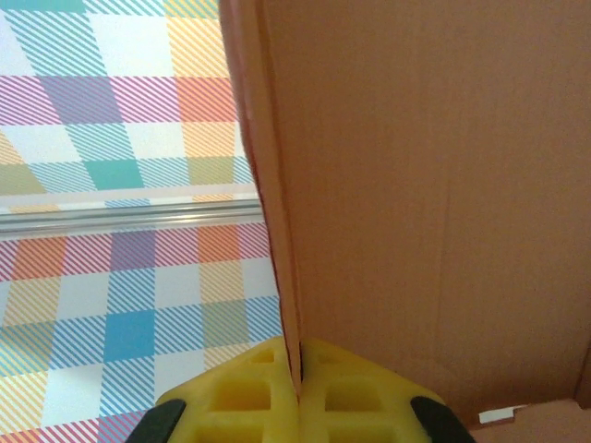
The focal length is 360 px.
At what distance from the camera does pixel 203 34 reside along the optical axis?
18.31 inches

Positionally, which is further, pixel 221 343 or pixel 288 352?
pixel 221 343

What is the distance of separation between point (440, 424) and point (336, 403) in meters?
0.021

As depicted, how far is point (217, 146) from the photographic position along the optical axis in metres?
0.651

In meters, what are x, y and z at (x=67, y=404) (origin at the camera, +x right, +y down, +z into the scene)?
(-0.373, 0.304, 0.600)

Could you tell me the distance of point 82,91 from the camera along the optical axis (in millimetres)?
510

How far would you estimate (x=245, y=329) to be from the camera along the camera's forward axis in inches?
27.71

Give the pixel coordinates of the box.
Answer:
(434, 185)

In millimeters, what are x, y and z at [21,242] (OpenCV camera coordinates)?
(-542, 39, 722)

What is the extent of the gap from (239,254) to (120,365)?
0.302 meters

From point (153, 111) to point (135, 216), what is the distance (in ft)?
0.934

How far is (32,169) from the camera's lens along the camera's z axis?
622 mm

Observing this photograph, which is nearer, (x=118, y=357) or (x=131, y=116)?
(x=131, y=116)

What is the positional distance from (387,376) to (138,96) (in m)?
0.566

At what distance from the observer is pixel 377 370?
7.3 centimetres

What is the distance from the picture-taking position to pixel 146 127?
1.925 ft

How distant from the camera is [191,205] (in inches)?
31.06

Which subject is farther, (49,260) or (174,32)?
(49,260)
